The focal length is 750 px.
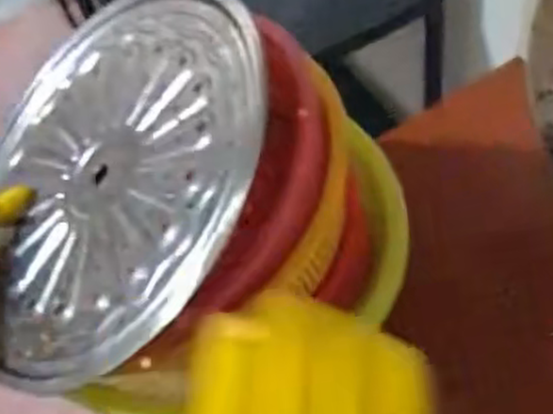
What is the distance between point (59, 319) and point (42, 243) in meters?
0.07

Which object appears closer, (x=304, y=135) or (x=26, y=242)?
(x=304, y=135)

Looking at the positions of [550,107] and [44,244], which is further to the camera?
[550,107]

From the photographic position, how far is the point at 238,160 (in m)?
0.46

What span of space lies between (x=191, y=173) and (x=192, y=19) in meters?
0.12

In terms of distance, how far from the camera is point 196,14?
0.54 m

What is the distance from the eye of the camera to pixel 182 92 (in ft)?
1.67

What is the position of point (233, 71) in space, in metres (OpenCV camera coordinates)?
(-0.026, -0.086, 0.492)

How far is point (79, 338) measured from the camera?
0.49 meters

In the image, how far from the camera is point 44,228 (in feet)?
1.86

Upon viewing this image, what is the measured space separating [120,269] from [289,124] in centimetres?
14.5

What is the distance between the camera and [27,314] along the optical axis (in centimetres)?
52.6

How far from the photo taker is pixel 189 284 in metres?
0.44

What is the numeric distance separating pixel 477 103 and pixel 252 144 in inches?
17.50

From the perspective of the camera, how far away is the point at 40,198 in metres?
0.58

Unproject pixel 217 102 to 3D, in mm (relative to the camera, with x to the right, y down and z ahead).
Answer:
(-35, -65, 484)

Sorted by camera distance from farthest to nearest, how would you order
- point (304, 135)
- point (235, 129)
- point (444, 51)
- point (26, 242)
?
1. point (444, 51)
2. point (26, 242)
3. point (304, 135)
4. point (235, 129)

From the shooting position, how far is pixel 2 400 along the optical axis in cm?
149.8

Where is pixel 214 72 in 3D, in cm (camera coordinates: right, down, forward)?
(-3.9, -8.7, 50.4)

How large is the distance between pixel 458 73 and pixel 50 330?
0.65 meters

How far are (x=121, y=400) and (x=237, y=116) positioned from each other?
0.728 ft

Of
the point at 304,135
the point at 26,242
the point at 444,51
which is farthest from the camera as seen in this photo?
the point at 444,51

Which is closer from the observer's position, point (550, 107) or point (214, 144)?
point (214, 144)
